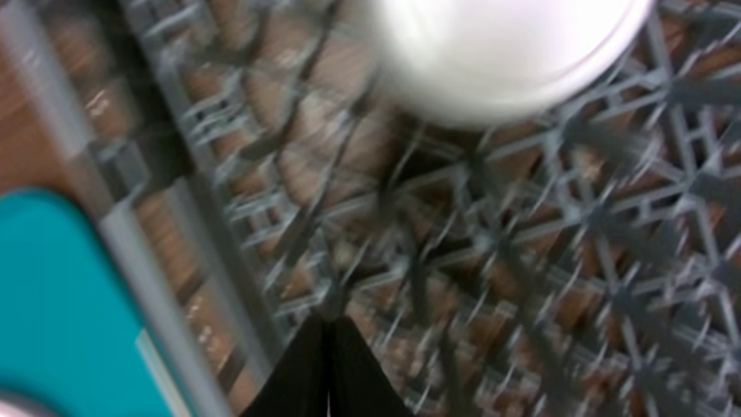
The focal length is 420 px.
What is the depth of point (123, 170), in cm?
19.9
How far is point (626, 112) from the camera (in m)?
0.22
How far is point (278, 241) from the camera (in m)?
0.27
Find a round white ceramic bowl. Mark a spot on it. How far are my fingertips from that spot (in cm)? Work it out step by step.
Where the fingertips would meet: pixel (326, 337), depth ~ 9.5 cm
Round white ceramic bowl: pixel (503, 27), depth ~ 14.7 cm
Forward = object depth - fingertip depth = 14.7 - 9.5 = 5.2 cm
Right of the fingertips ~ 6.3 cm
Down from the fingertips ~ -9.1 cm
Distance = sqrt(forward**2 + right**2 + down**2) = sqrt(5.2**2 + 6.3**2 + (-9.1)**2) = 12.2 cm
